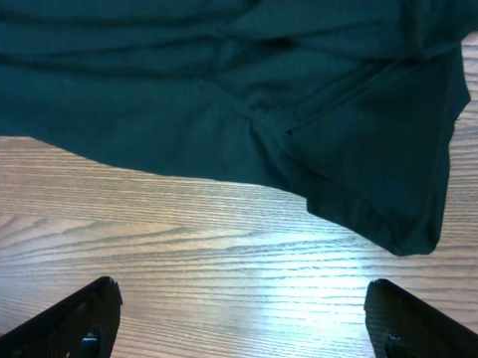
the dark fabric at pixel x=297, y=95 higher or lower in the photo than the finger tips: higher
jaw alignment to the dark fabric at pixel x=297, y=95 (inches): right 1.6, up 1.0
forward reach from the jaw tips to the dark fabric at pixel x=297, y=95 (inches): 7.2
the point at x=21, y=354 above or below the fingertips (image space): below
